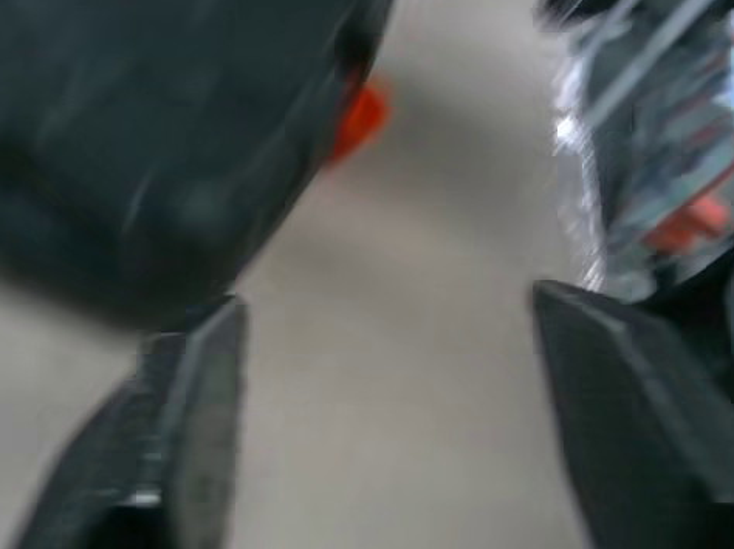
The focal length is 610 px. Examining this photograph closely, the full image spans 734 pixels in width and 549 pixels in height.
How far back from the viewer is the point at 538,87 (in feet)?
1.30

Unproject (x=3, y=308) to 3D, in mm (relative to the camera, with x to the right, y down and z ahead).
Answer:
(-104, 10, 169)

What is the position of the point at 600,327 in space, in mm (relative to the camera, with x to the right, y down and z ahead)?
(29, 7, 78)

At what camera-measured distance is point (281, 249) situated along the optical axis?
224 mm

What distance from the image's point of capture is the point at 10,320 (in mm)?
168

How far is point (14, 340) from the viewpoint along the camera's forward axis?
0.17 metres

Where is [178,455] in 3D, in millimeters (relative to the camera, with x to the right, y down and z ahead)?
(-20, 19, 63)

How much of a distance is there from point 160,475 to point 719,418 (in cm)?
5.7

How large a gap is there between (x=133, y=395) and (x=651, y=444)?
0.06 meters

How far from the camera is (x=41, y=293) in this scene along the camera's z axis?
0.18m

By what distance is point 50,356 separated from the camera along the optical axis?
0.17 m

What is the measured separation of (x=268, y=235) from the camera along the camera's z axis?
0.21m

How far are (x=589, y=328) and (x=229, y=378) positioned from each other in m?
0.05

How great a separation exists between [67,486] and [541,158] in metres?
0.32

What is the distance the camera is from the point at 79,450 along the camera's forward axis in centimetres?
6.4

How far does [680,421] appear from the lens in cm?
6.3
